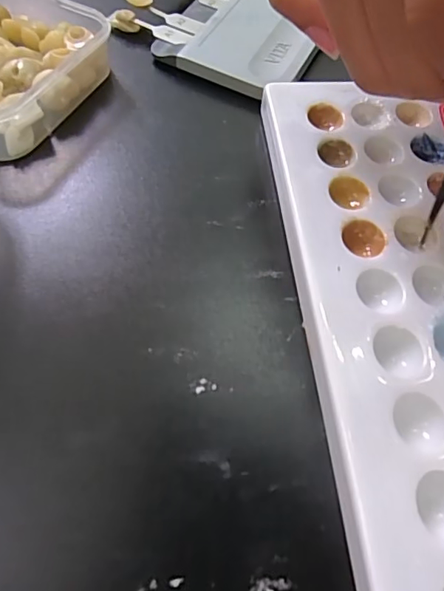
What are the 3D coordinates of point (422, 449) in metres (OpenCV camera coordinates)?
(0.038, 0.027, 0.101)

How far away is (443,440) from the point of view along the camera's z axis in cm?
10.1

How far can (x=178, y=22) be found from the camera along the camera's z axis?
0.537 ft

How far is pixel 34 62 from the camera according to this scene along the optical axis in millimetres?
142

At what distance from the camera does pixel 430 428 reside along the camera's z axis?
10.3 cm

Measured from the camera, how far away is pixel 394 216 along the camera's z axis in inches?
4.82

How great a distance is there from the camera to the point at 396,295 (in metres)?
0.115

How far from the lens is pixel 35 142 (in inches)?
5.53

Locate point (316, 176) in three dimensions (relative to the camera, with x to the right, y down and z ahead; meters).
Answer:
(0.025, -0.032, 0.128)

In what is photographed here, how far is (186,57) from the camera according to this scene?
153 mm

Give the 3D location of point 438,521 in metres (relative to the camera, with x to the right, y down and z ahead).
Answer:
(0.038, 0.037, 0.096)

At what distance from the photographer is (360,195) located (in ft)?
0.414
